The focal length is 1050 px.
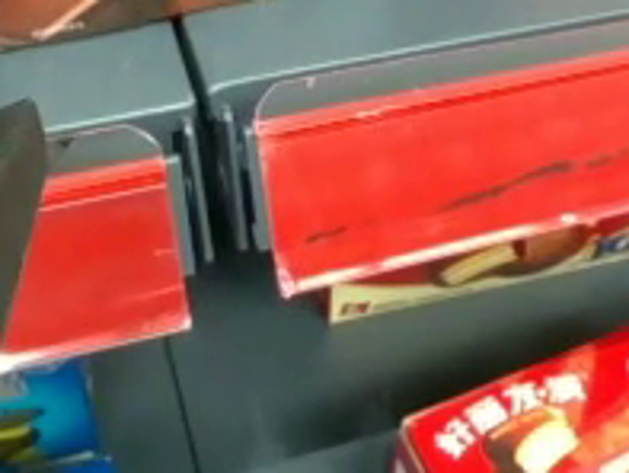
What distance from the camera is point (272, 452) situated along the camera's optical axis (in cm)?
59.1

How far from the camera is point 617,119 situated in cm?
23.0

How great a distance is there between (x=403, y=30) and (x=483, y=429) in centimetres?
29.8

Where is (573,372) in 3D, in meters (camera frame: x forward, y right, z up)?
(0.497, 0.124, -0.064)

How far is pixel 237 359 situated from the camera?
0.622m

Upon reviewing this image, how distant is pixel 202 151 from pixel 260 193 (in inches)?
0.58

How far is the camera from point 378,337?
63.1cm

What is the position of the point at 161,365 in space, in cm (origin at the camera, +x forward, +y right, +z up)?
(61.7, -8.8, -7.4)

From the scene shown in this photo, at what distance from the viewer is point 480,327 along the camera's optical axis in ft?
2.080

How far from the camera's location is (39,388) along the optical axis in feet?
1.711

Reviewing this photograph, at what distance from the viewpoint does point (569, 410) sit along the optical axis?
0.488 meters

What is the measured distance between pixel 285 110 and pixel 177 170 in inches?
0.98

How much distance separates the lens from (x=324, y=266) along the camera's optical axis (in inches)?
9.07

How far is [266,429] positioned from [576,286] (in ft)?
0.697

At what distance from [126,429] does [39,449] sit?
0.227 ft

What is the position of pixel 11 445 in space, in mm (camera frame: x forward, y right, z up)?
(534, -149, -103)

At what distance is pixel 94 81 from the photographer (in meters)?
0.216
